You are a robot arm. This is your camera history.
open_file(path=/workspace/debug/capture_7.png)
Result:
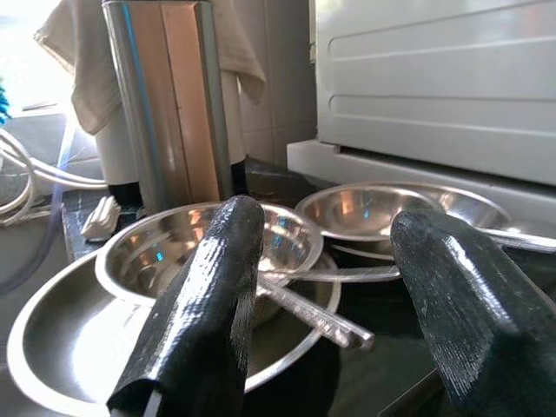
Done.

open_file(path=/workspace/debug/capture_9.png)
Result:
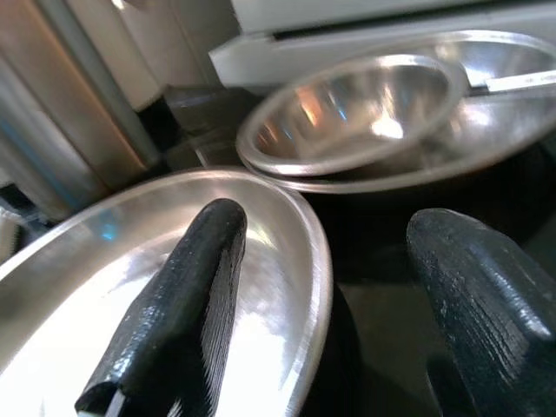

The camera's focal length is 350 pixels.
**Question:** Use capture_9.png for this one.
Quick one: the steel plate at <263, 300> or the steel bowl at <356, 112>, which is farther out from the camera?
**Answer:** The steel bowl.

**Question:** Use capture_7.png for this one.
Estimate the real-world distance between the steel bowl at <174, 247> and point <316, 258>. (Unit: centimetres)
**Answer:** About 12.0 centimetres.

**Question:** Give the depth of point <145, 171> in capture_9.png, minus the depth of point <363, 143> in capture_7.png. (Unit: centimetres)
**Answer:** -21.0 centimetres.

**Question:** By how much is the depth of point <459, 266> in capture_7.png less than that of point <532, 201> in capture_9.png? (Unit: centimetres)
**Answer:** 9.4 centimetres.

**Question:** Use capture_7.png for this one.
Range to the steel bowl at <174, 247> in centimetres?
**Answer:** About 27.2 centimetres.

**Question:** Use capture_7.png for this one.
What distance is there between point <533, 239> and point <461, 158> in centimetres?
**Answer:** About 19.0 centimetres.

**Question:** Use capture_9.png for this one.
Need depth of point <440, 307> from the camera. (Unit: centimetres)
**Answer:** About 7.9 centimetres.

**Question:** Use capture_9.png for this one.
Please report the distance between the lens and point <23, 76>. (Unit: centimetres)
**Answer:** About 23.9 centimetres.

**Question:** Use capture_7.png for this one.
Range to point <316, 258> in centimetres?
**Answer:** About 21.4 centimetres.

